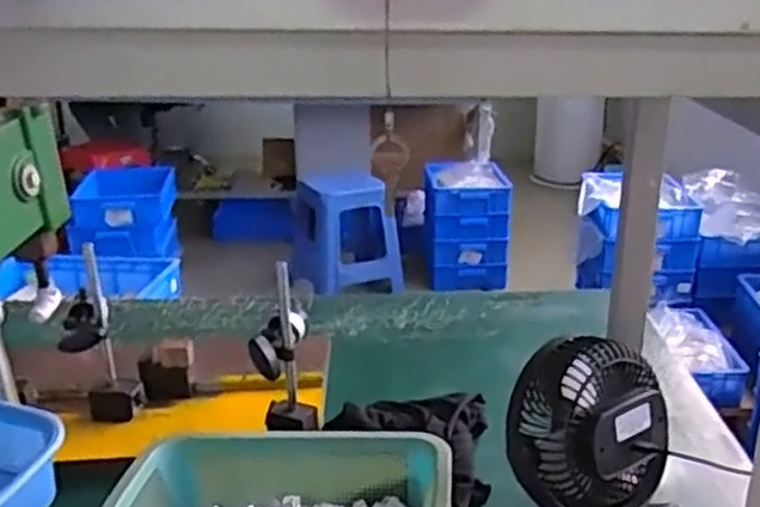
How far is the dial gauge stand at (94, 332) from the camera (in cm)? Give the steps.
Endpoints: (82, 249), (137, 410)
True span: about 17.5 cm
Span in the image = sqrt((137 - 82)^2 + (410 - 249)^2) = 170 px
Focal length: about 810 px
Distance = focal length * true span / span in the image = 810 * 17.5 / 170 = 83.4 cm
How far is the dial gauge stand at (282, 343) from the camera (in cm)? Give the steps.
Endpoints: (278, 261), (297, 430)
True span: about 16.9 cm
Span in the image = sqrt((297 - 278)^2 + (430 - 261)^2) = 170 px
Distance = focal length * true span / span in the image = 810 * 16.9 / 170 = 80.5 cm
